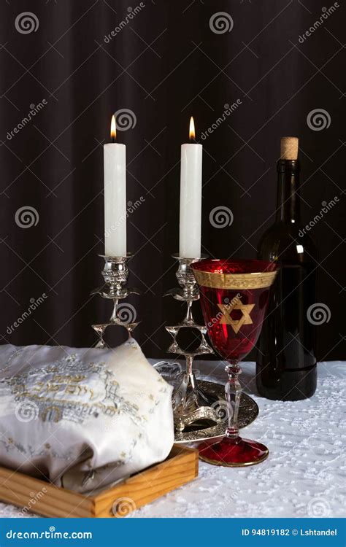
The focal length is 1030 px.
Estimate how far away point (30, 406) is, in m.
0.955
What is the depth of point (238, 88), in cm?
165.0
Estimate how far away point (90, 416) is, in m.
0.933
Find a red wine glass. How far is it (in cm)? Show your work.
Location: (233, 340)
Endpoints: (233, 260), (233, 466)
Size in pixels = 466 - 260 = 206 px
True size ≈ 20.8 cm
Depth = focal length · true size / size in pixels = 1030 · 20.8 / 206 = 104.0 cm
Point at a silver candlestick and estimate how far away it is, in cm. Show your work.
Location: (187, 381)
Endpoints: (183, 259), (193, 421)
Size in pixels = √((193 - 183)² + (421 - 259)²) = 162 px
True size ≈ 18.3 cm
Depth = focal length · true size / size in pixels = 1030 · 18.3 / 162 = 116.4 cm
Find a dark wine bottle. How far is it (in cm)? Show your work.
Location: (289, 295)
Endpoints: (287, 400), (289, 137)
Size in pixels = √((289 - 287)² + (400 - 137)²) = 263 px
True size ≈ 31.6 cm
Depth = focal length · true size / size in pixels = 1030 · 31.6 / 263 = 123.8 cm
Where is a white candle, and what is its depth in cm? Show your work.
Location: (190, 199)
Endpoints: (189, 257), (192, 117)
Size in pixels = √((192 - 189)² + (257 - 117)²) = 140 px
True size ≈ 15.7 cm
Depth = focal length · true size / size in pixels = 1030 · 15.7 / 140 = 115.5 cm
